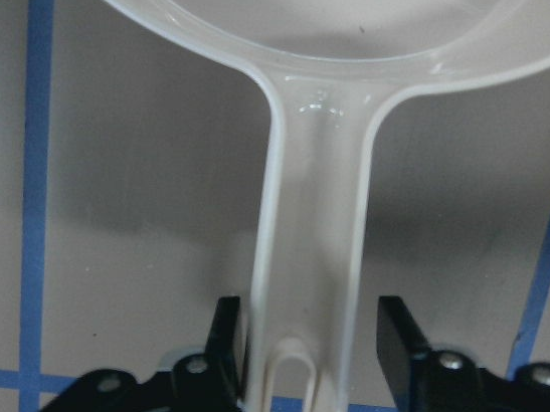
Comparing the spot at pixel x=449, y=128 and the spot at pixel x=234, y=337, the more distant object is the spot at pixel x=449, y=128.
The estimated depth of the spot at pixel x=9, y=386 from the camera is 224 mm.
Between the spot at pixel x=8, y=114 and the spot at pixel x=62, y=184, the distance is 36 mm.
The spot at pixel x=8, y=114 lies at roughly 196 mm from the camera.
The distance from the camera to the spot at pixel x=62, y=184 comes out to 204 mm.
